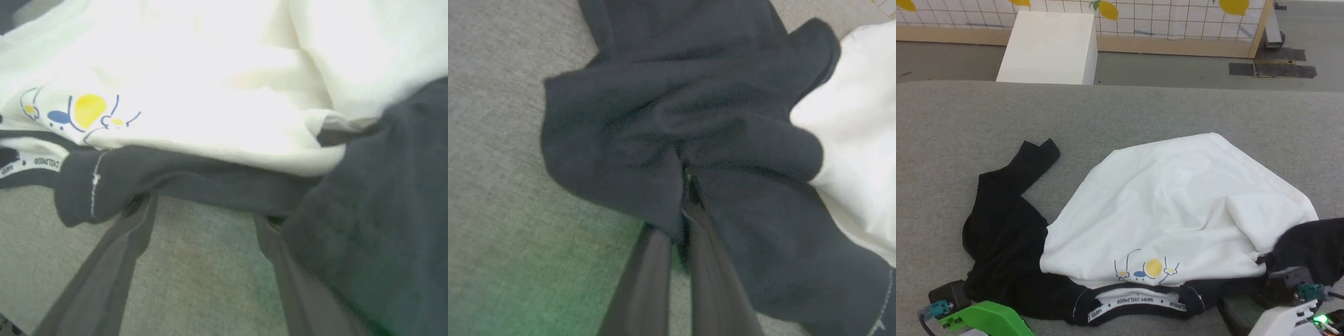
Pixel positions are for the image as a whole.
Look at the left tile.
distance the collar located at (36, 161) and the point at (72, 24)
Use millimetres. Straight line: 116 mm.
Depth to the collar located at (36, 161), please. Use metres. 0.152 m, roughly.
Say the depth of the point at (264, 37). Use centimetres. I'd estimate 13.2 cm.
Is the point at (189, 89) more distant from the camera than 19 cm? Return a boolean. false
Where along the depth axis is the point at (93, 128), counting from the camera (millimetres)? Looks like 133 mm.
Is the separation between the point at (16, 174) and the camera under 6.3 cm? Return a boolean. false
